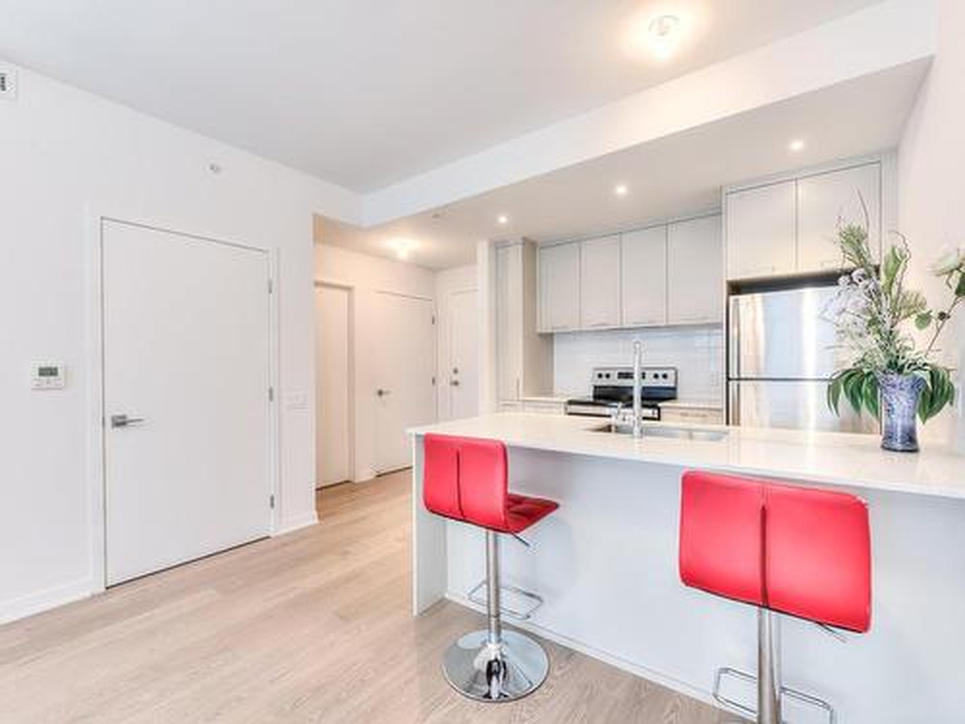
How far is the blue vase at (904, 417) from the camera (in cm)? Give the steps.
Endpoints: (901, 373), (901, 452)
Real size ~ 26.7 cm
Size in the image = 452 - 373 = 79 px
Focal length ~ 450 px
Depth = focal length * real size / size in the image = 450 * 26.7 / 79 = 152.1 cm
